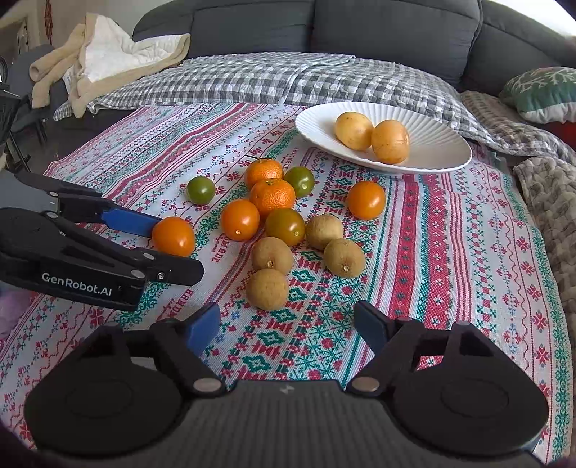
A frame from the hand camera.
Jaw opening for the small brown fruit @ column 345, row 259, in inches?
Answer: 1.1in
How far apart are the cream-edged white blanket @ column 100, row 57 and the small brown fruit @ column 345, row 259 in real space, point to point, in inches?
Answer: 55.4in
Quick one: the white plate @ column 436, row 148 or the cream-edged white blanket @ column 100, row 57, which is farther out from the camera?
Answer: The cream-edged white blanket
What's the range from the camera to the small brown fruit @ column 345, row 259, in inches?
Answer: 6.6in
